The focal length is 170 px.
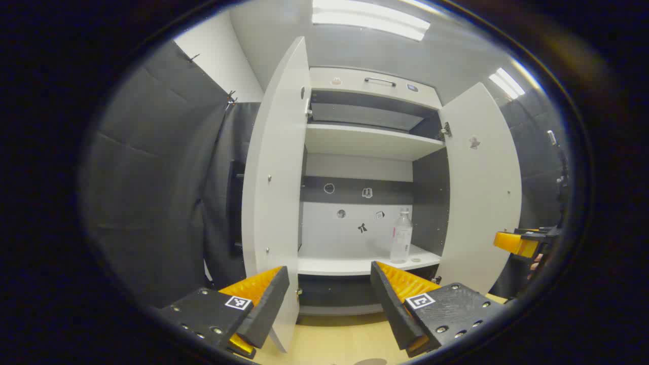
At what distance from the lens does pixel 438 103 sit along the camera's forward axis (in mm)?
448

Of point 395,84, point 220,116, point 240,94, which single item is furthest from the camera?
point 240,94

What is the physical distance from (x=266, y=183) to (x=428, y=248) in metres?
0.651

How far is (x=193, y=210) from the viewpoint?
0.740 m

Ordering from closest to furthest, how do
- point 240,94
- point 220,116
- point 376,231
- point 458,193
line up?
point 458,193 < point 376,231 < point 220,116 < point 240,94

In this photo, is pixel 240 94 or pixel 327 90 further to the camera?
pixel 240 94

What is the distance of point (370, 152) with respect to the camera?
2.184 ft

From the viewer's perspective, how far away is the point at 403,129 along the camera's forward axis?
70.0 centimetres

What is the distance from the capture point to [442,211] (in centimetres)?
46.9

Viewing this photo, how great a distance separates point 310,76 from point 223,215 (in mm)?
975

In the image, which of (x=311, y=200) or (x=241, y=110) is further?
(x=241, y=110)

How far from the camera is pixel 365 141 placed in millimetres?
546

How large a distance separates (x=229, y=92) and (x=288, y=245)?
1.561 meters

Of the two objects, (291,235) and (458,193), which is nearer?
(291,235)

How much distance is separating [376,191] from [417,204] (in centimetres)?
21.1

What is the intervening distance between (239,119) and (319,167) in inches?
34.48

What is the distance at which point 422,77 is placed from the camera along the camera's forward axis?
4.913 ft

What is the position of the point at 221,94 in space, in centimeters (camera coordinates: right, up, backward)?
(-84.3, 83.7, -91.5)

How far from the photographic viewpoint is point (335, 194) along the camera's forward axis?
0.698 meters

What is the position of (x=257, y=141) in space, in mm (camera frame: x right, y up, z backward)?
(-69, 51, -150)

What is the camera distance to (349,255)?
1.815 feet

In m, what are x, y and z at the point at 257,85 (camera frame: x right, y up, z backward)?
(-1.146, 1.908, -2.078)

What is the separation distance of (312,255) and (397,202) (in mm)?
464
